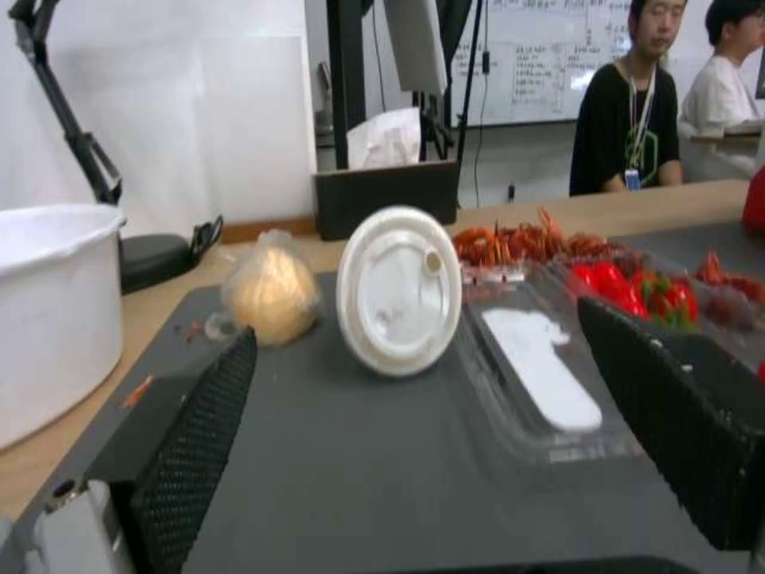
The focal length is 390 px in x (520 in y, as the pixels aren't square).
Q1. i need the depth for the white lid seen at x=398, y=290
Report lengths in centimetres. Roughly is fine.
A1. Roughly 26 centimetres.

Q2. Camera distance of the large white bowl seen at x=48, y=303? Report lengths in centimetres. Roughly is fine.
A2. Somewhere near 24 centimetres.

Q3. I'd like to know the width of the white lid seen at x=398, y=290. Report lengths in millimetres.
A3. It's about 86 millimetres across.

